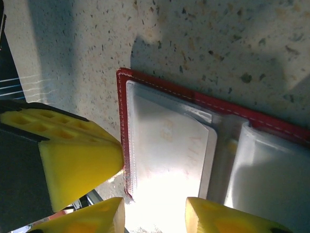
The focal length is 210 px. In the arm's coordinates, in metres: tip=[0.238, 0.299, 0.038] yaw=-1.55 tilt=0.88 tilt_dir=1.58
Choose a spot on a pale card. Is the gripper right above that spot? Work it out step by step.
Pale card: pixel (167, 154)
Where the gripper would land: (185, 187)
Gap right in the image ≈ -0.013 m
Gap up in the image ≈ 0.014 m
Image right, in the arm's axes = (cos(yaw), sin(yaw)) = (cos(-1.55), sin(-1.55)) = (0.021, -1.000)
Image up, in the arm's axes = (-sin(yaw), cos(yaw)) = (1.000, 0.021)
Move = gap right × image right + gap up × image up = -0.013 × (0.021, -1.000) + 0.014 × (1.000, 0.021) = (0.014, 0.013) m
Target = tip + move = (0.238, 0.299) + (0.014, 0.013) = (0.252, 0.312) m
Length of the move = √(0.014² + 0.013²) = 0.019 m
Lined up (within 0.02 m)? 0.019 < 0.02, so yes
